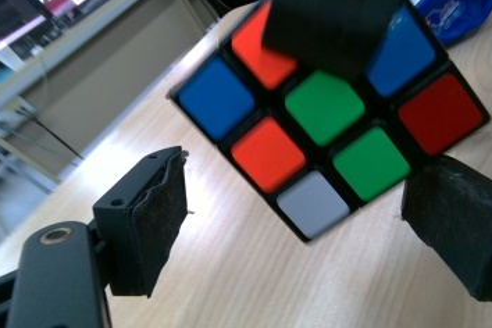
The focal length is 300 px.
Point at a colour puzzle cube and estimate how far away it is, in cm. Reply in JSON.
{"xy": [324, 136], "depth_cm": 7.6}
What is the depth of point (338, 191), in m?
0.082
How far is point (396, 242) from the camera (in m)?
0.157
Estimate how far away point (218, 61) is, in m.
0.070
